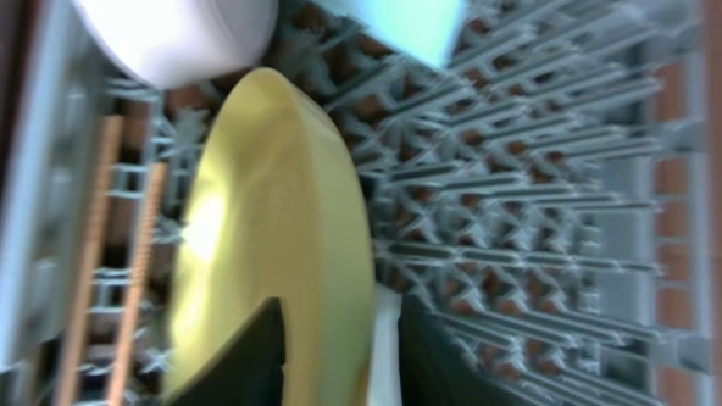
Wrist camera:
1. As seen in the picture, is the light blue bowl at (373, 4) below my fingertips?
No
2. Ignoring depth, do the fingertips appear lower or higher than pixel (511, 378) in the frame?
Higher
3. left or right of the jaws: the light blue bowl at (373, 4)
Right
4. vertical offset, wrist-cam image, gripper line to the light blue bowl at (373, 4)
2.8 in up
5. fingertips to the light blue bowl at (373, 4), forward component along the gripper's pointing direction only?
6.4 in
